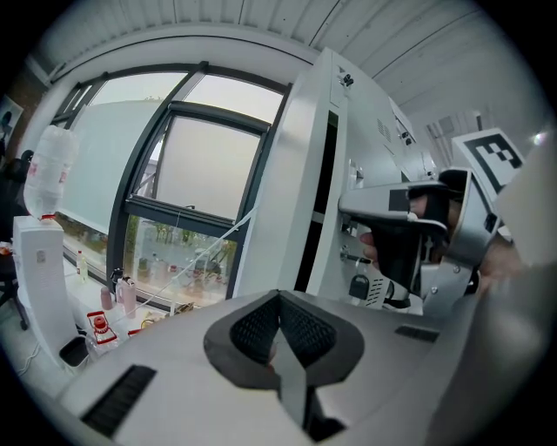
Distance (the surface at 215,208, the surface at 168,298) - 83 cm
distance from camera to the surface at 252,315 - 7 cm
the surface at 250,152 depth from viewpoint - 96 cm
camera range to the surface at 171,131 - 78 cm
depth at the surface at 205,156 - 88 cm
